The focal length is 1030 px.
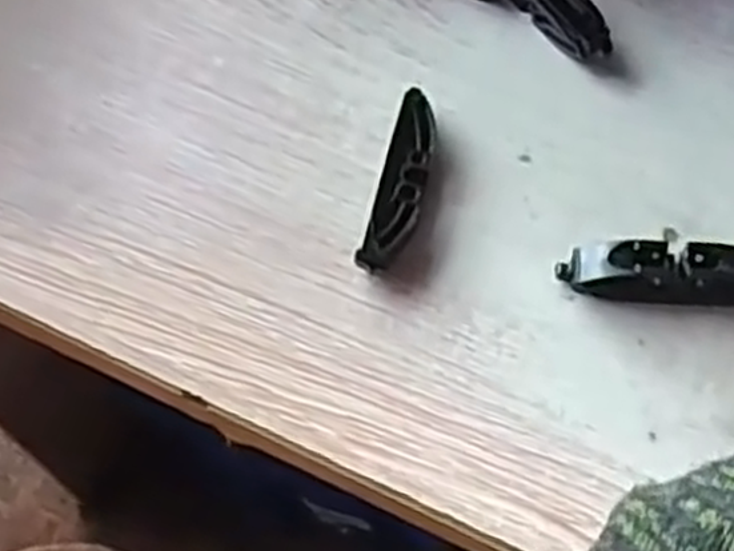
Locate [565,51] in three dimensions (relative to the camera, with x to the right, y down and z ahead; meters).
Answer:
(0.085, -0.096, 0.436)

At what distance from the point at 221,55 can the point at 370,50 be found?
0.063 m

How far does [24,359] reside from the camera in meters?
0.879

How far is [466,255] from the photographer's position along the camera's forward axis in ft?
1.305

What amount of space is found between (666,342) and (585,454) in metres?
0.055

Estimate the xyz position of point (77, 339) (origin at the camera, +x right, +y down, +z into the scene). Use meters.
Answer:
(-0.103, 0.023, 0.382)

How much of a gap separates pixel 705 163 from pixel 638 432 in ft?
0.388

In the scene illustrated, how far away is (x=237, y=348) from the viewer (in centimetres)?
38.2

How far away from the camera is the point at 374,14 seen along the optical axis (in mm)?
455

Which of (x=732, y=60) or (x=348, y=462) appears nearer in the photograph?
(x=348, y=462)

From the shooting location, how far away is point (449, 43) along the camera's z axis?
0.447 metres

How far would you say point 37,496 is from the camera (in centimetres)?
113.4

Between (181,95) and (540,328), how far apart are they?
0.179 meters

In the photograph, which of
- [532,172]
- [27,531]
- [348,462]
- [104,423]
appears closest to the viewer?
[348,462]

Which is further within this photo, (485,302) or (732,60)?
(732,60)

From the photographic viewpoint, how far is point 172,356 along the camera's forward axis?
38.3 centimetres

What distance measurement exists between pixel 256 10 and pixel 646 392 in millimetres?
236

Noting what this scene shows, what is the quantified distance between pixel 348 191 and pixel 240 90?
6.8 centimetres

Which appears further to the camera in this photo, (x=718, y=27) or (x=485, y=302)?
(x=718, y=27)

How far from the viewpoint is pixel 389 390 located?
14.90 inches

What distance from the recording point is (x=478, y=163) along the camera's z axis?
417 millimetres

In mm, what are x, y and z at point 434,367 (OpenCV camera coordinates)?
(25, 34, 380)

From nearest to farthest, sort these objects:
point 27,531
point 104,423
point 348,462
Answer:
point 348,462
point 104,423
point 27,531
